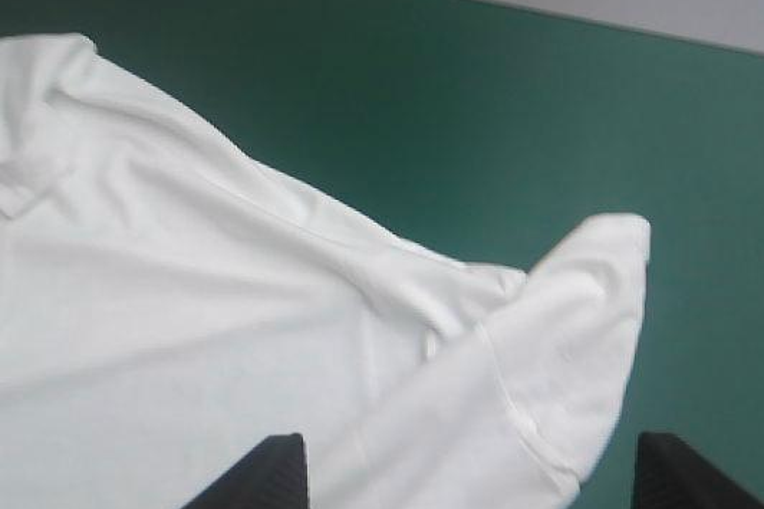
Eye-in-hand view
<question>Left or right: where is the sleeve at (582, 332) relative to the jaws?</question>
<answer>Right</answer>
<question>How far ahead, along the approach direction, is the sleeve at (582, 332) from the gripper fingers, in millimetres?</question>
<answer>326 millimetres</answer>
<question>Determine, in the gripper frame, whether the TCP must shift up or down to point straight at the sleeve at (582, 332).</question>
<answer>Down</answer>
